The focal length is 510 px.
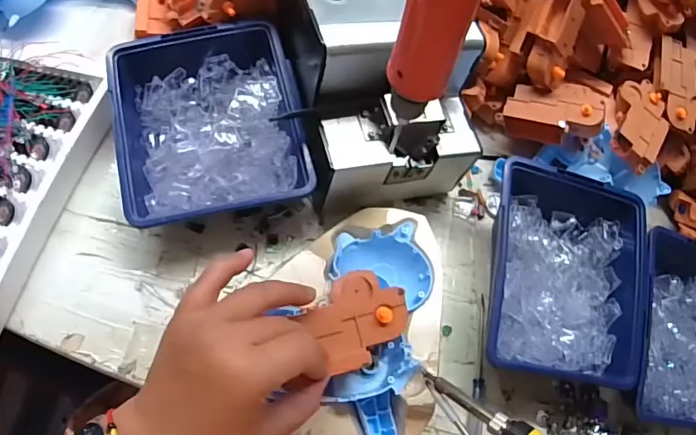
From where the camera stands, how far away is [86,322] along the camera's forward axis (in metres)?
0.362

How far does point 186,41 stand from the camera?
0.399 m

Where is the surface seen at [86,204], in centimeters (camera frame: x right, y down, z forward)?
(-22.2, -1.7, 40.0)

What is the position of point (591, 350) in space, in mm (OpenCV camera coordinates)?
(206, 101, 381)

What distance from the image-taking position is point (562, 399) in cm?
39.7

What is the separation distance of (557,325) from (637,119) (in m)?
0.217

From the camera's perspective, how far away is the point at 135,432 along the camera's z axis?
0.777ft

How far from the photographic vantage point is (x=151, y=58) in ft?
1.341

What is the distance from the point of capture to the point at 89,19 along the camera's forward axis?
491mm

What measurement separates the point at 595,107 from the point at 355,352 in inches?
12.16

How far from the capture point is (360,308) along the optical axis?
32.4cm

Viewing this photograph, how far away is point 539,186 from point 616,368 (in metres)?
0.163

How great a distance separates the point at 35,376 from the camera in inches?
39.60

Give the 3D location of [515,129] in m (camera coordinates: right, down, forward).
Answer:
(0.157, -0.084, 0.455)

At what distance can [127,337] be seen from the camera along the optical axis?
0.358 meters
